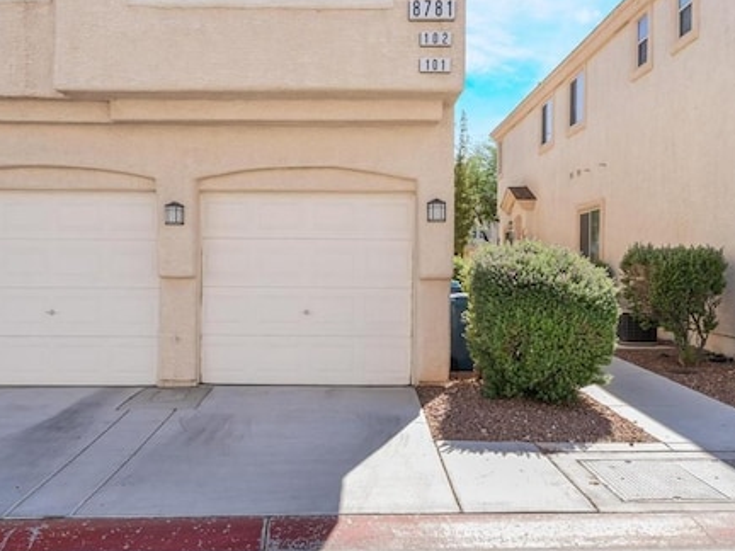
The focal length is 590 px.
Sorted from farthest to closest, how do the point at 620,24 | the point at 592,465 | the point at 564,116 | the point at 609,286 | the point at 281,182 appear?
the point at 564,116 > the point at 620,24 > the point at 281,182 > the point at 609,286 > the point at 592,465

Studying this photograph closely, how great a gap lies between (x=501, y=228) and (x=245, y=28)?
1834 centimetres

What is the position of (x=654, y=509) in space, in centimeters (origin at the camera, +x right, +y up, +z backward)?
(207, -169, -429)

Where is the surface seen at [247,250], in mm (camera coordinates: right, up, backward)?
(-1576, 326, -7785)

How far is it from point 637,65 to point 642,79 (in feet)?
1.71

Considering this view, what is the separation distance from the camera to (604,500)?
14.5 feet

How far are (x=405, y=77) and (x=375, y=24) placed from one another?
0.72 meters

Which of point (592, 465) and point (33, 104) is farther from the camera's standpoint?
point (33, 104)

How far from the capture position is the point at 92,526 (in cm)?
402

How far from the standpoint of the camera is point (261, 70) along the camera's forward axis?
6972 millimetres

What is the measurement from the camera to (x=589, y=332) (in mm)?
6310

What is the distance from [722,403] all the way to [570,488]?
141 inches

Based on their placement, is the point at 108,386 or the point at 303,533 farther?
the point at 108,386

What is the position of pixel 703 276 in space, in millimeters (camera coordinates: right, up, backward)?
(5141, -11, -9085)

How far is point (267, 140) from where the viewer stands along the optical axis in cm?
763

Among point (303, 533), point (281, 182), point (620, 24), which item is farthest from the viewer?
point (620, 24)

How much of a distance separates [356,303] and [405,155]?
6.63 feet

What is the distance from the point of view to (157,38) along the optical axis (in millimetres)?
6965

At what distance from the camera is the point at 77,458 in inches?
207

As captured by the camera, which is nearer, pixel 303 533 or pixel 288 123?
pixel 303 533

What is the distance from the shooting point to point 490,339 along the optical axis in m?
6.46

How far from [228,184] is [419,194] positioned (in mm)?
2476

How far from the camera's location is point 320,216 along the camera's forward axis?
780cm
